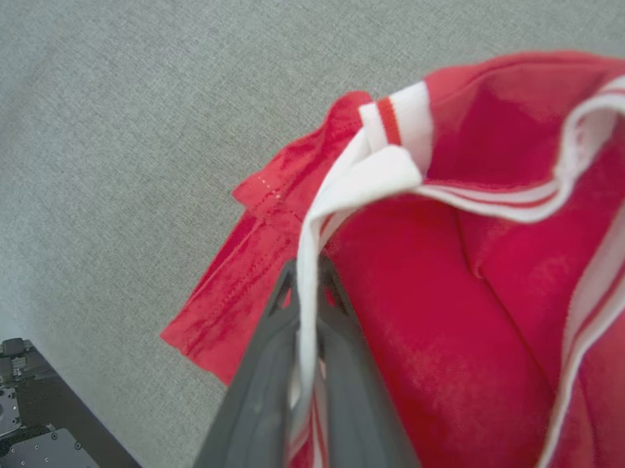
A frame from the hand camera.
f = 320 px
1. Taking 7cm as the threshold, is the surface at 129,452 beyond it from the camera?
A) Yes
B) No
A
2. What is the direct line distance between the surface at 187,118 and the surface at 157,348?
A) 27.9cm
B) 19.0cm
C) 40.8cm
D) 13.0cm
D
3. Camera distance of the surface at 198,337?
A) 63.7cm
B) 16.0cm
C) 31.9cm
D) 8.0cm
B
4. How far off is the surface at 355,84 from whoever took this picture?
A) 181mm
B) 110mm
A
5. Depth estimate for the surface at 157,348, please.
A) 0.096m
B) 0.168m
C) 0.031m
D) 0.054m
B
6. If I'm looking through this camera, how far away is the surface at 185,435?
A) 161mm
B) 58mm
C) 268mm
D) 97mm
A
